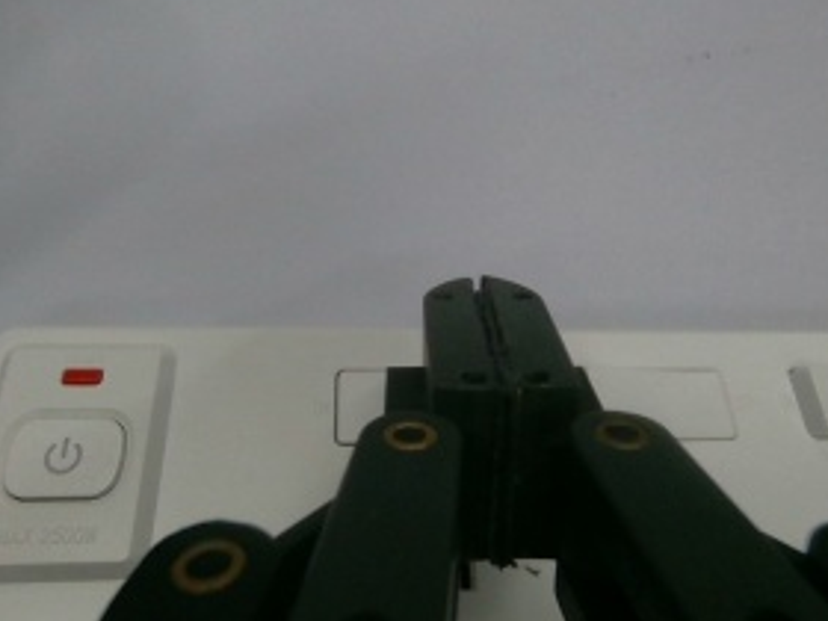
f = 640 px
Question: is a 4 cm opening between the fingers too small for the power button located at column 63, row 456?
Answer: no

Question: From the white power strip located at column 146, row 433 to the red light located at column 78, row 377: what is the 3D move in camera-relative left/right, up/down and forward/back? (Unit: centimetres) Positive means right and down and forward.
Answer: [-1.3, -0.9, 0.3]

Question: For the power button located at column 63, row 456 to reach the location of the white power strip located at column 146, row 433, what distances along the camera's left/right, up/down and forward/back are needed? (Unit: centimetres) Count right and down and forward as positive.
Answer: [1.2, -0.3, 0.4]

